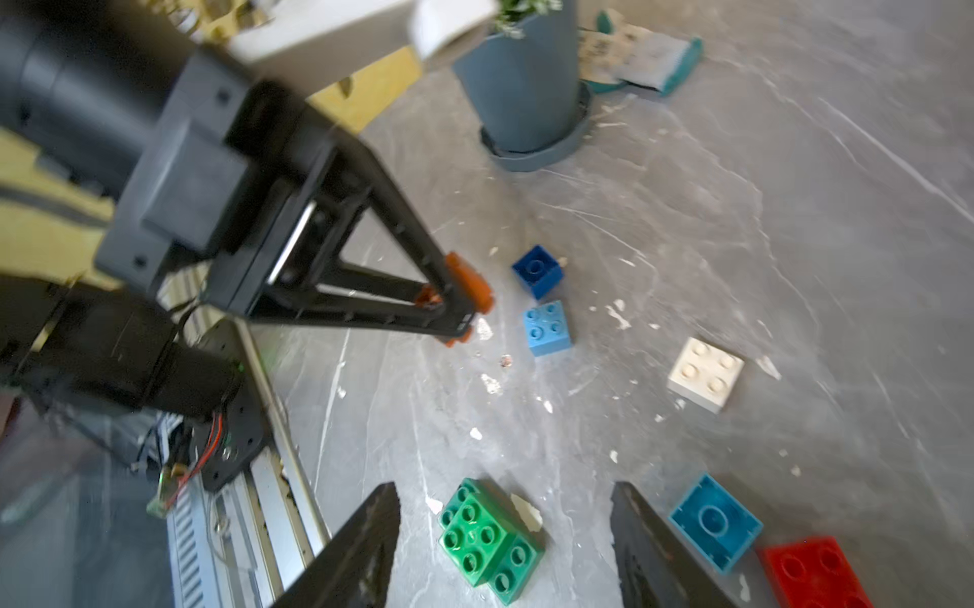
For the red brick at (x=814, y=576) to get to the light blue brick at (x=548, y=327), it must be dragged across the image to the left.
In this image, the closer of the dark blue brick at (x=538, y=271) and the teal brick at (x=714, y=521) to the gripper's fingertips is the teal brick.
Against the dark blue brick at (x=538, y=271), in depth from the camera, the red brick at (x=814, y=576) is closer.
In image terms, the vertical direction the light blue brick at (x=548, y=327) must move to reach the red brick at (x=814, y=576) is down.
toward the light blue brick at (x=548, y=327), the camera-relative depth direction for the red brick at (x=814, y=576): farther
